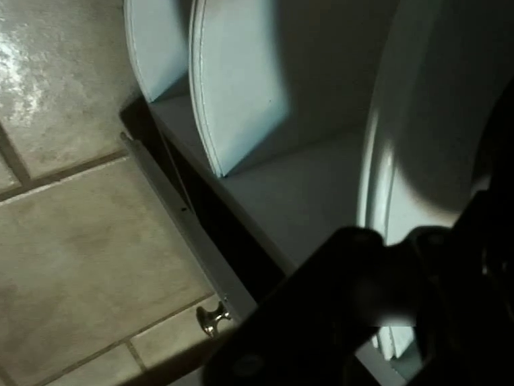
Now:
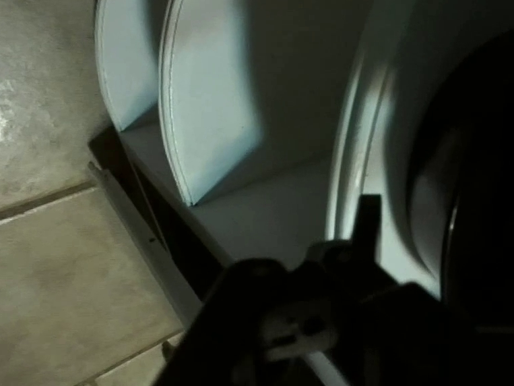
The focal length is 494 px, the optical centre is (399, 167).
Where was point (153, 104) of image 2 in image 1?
[182, 76]
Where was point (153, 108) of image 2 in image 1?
[183, 80]
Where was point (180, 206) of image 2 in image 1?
[212, 178]
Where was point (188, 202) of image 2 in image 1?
[218, 174]
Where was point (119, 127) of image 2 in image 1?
[149, 98]
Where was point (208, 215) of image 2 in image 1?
[238, 187]
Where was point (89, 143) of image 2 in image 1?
[121, 113]
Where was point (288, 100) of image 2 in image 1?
[315, 73]
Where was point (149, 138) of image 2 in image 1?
[179, 111]
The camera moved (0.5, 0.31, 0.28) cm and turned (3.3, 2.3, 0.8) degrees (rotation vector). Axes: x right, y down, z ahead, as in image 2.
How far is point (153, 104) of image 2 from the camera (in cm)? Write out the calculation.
In image 1: (182, 76)
Lens distortion: small
With the camera's turn undone = (182, 76) rotated by (-3.3, -2.3, -0.8) degrees = (159, 107)
Disparity in x = 159 - 153 = 6 px, too small to triangulate
Estimated depth ≈ 64.4 cm
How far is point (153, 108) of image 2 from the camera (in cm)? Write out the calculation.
In image 1: (183, 80)
Lens distortion: small
With the camera's turn undone = (183, 80) rotated by (-3.3, -2.3, -0.8) degrees = (160, 111)
Disparity in x = 160 - 153 = 7 px, too small to triangulate
Estimated depth ≈ 64.6 cm
